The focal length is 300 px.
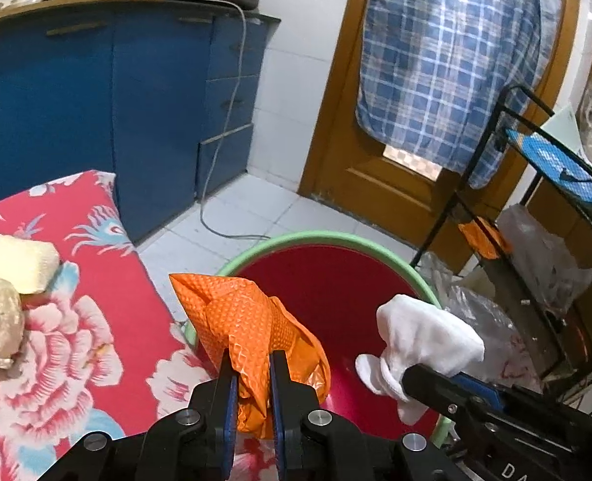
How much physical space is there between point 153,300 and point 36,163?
55.8 cm

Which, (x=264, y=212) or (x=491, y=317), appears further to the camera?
(x=264, y=212)

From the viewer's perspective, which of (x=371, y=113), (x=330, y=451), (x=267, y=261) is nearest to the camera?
(x=330, y=451)

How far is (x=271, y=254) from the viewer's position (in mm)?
295

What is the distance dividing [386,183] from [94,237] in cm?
122.1

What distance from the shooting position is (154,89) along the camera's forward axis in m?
0.70

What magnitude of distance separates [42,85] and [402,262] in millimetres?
688

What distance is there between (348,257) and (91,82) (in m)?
0.65

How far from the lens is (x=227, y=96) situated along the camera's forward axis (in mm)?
1044

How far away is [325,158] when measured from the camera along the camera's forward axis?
1.32 metres

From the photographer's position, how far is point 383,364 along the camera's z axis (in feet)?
0.53

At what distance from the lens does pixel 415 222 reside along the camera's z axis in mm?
1301

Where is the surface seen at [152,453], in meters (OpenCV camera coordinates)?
(-0.032, 0.048, 0.051)

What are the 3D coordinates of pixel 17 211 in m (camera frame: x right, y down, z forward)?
(-0.283, -0.042, 0.217)

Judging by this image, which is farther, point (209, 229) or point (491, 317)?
point (209, 229)

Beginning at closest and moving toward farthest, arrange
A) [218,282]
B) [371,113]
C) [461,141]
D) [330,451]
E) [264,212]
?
[330,451] < [218,282] < [461,141] < [371,113] < [264,212]

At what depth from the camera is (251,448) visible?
131 millimetres

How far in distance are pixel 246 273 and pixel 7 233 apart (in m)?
0.25

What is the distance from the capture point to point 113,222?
23.6 centimetres

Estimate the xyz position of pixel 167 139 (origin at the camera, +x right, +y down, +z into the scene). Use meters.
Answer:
(-0.387, -0.328, 0.855)

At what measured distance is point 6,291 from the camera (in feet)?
0.40

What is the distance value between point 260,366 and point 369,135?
46.44 inches

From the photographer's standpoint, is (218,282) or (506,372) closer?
(218,282)
